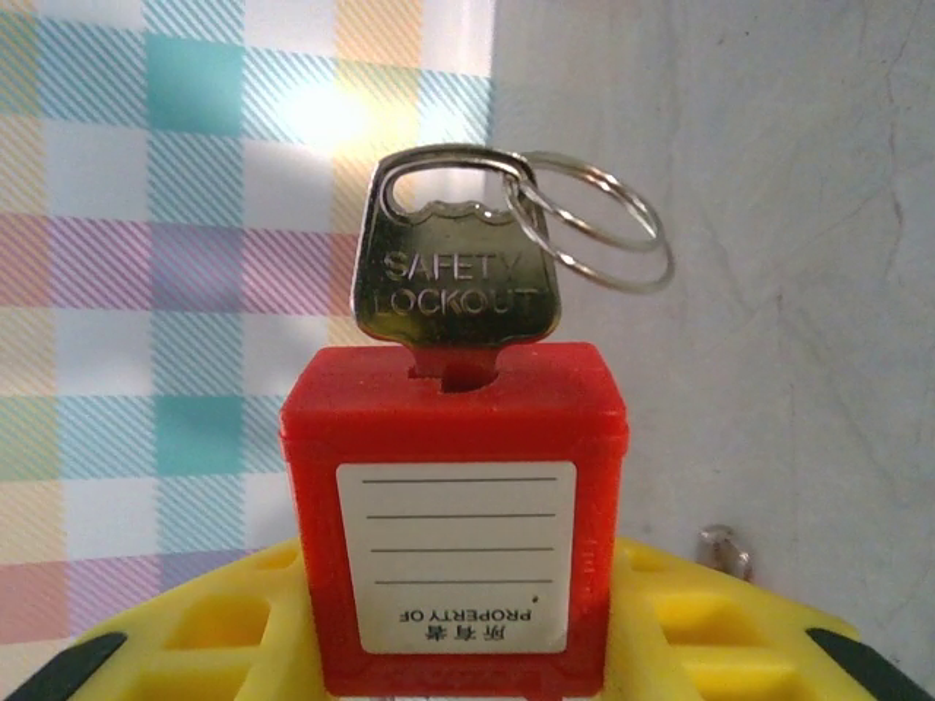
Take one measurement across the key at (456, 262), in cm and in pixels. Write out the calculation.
Real span: about 2.4 cm
Edge pixels: (358, 247), (554, 278)
Span in the image = sqrt((554 - 358)^2 + (278 - 247)^2) = 198 px
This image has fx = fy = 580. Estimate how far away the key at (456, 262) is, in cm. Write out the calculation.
Distance from the camera = focal length * real span / span in the image = 580 * 2.4 / 198 = 7.0 cm
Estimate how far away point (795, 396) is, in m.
0.223
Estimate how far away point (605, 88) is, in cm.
37.3
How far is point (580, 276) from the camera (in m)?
0.403
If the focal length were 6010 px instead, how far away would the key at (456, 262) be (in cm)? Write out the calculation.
Distance from the camera = focal length * real span / span in the image = 6010 * 2.4 / 198 = 72.8 cm
